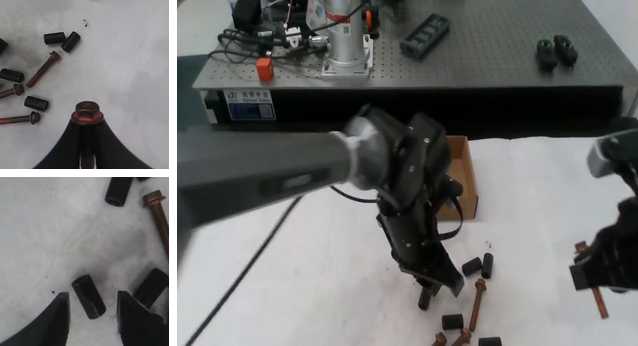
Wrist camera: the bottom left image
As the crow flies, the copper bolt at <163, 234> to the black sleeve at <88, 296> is 3.1 inches.
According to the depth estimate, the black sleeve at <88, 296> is 5.3 inches from the camera.
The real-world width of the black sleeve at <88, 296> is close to 0.6 inches.
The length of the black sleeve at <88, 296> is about 1.3 inches.
